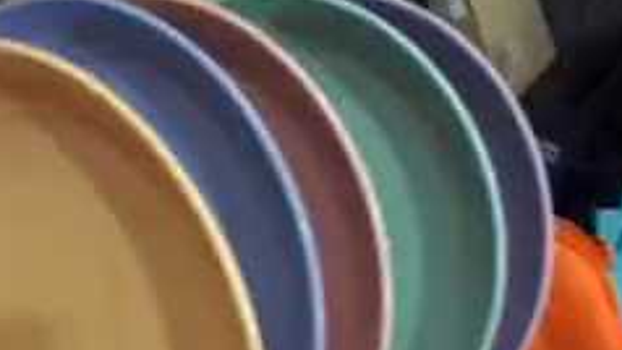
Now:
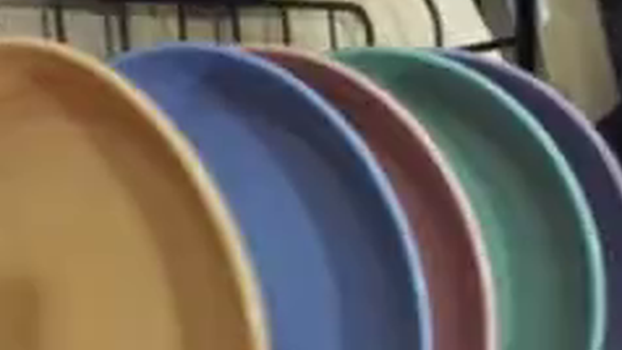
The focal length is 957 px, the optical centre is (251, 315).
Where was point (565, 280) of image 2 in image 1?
[466, 209]
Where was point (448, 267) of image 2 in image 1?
[335, 201]
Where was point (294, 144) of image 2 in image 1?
[166, 90]
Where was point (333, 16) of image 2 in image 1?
out of view
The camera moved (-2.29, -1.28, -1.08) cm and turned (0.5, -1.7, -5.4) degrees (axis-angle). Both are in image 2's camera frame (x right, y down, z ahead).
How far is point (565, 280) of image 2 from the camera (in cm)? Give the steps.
Same point in image 1: (466, 209)
Lens distortion: small
Corrected for the turn = (466, 209) rotated by (-0.5, 1.7, 5.4) degrees = (505, 239)
Disparity in x = 505 − 565 = -60 px
Pixels from centre = 505 − 251 = 254 px
Depth = (focal length × move right − pixels from centre × move ahead) / disparity = (957 × (-2.29) − 254 × (-1.08)) / (-60) = (-2191.53 − (-274.32)) / (-60) = -1917.21 / (-60) = 32.0 cm
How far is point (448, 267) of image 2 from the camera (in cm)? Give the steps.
Same point in image 1: (335, 201)
Lens distortion: small
Corrected for the turn = (335, 201) rotated by (-0.5, 1.7, 5.4) degrees = (374, 219)
Disparity in x = 374 − 448 = -74 px
Pixels from centre = 374 − 251 = 123 px
Depth = (focal length × move right − pixels from centre × move ahead) / disparity = (957 × (-2.29) − 123 × (-1.08)) / (-74) = (-2191.53 − (-132.84)) / (-74) = -2058.69 / (-74) = 27.8 cm
